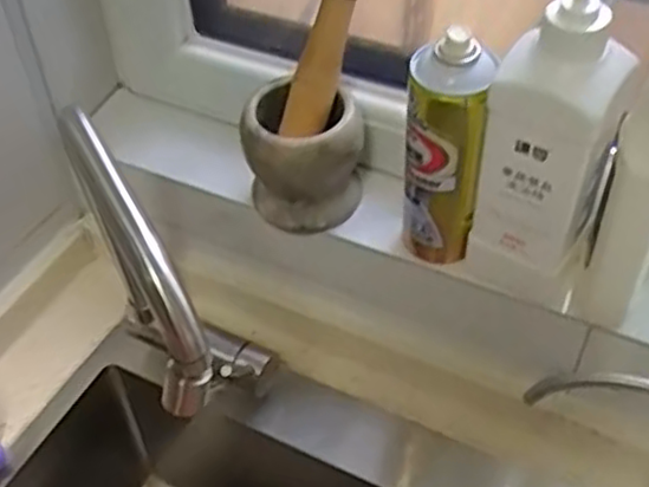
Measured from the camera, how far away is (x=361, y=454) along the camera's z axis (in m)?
0.935

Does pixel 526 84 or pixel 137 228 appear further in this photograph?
pixel 526 84

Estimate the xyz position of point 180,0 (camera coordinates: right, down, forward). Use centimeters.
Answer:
(-14.1, -23.7, 76.1)

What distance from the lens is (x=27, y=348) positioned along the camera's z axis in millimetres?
809

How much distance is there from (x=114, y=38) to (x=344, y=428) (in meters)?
0.505

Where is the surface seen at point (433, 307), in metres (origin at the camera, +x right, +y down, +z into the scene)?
(0.121, 0.072, 0.879)

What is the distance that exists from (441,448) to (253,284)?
31.7 cm

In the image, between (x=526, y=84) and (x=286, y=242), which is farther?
(x=286, y=242)

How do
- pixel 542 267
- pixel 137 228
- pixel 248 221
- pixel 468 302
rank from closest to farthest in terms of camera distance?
1. pixel 137 228
2. pixel 542 267
3. pixel 248 221
4. pixel 468 302

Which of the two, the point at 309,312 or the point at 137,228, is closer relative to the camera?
the point at 137,228

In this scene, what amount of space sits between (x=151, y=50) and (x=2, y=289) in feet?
0.948

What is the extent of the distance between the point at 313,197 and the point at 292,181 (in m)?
0.026

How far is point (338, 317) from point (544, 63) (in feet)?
1.265

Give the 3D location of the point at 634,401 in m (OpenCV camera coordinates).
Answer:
(0.256, 0.130, 0.656)

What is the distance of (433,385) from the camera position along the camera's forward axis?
72.7 cm

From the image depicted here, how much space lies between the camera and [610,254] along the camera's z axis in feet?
1.906

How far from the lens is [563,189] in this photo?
1.795ft

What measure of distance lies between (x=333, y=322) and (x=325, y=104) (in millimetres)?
248

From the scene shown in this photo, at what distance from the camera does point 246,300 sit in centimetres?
81.3

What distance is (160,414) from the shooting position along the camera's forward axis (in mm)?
876

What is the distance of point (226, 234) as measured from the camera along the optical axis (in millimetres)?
804

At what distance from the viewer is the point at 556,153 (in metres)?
0.528

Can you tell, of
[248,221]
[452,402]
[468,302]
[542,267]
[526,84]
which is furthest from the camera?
[468,302]
